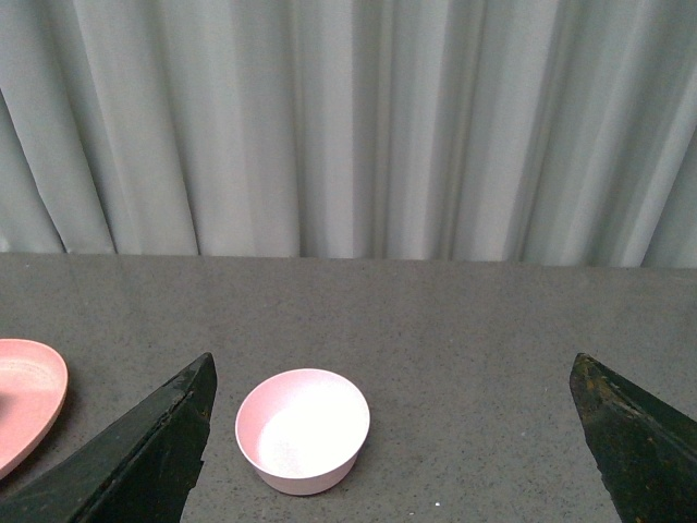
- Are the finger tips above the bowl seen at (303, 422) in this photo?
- yes
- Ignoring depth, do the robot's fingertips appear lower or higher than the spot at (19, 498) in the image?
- higher
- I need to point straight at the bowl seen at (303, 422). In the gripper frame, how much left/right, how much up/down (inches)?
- left 2.2 inches, then down 11.4 inches
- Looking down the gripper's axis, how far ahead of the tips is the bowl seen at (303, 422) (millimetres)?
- 229 millimetres
